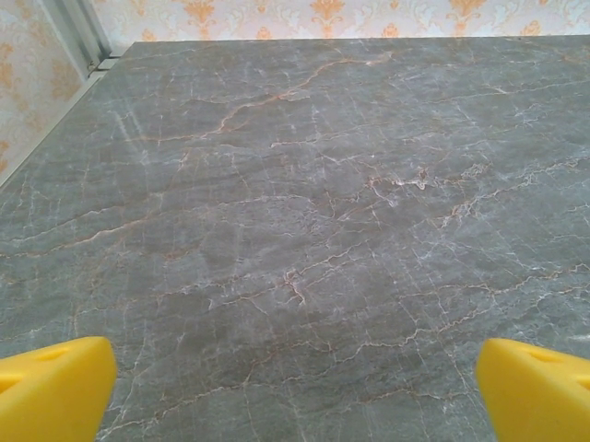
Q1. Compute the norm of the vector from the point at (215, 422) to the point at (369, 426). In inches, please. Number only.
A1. 2.6

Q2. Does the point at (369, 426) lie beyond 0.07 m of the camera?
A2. yep

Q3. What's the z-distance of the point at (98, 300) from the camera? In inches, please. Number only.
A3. 7.9

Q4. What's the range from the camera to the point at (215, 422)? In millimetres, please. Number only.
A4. 156

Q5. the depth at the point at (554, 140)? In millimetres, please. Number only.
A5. 255

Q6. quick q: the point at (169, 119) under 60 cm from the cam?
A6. yep

